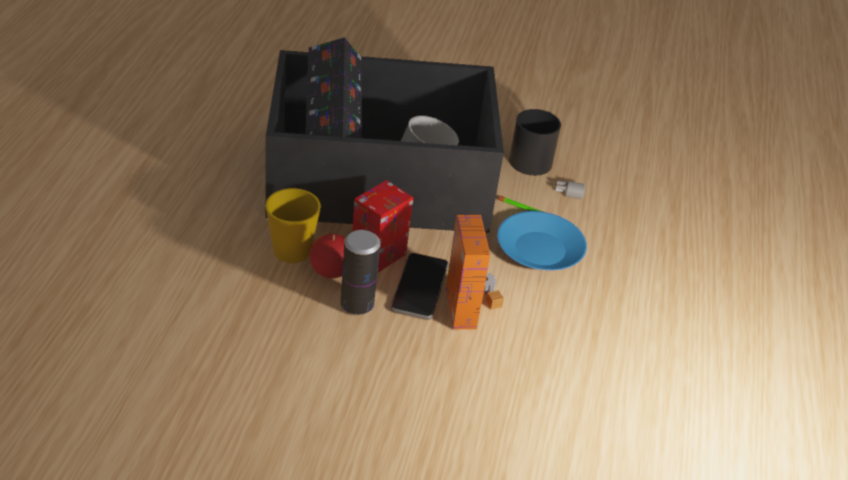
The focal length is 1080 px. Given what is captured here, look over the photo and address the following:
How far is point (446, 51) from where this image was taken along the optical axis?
2283 millimetres

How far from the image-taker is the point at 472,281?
5.240ft

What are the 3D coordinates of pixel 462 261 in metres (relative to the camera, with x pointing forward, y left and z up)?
(1.582, -0.056, -0.031)

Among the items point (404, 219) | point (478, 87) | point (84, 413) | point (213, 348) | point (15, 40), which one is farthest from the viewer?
point (15, 40)

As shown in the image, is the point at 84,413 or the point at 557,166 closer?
the point at 84,413

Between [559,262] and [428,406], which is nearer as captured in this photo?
[428,406]

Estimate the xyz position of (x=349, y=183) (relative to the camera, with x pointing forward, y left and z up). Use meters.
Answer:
(1.771, 0.122, 0.092)

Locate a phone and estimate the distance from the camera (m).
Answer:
[420,286], 1.716 m

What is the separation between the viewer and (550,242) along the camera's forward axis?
6.023 ft

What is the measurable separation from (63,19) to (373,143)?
88.9cm

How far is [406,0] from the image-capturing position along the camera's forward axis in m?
2.433

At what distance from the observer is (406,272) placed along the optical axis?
68.40 inches

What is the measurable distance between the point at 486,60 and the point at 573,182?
0.454 metres

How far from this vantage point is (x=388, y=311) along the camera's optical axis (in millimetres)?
1678

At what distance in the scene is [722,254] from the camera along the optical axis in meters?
1.863

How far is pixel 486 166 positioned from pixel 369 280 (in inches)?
11.37

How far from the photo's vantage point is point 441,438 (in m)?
1.500

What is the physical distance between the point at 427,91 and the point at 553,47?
19.61 inches

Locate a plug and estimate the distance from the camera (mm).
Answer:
(572,189), 1925 mm
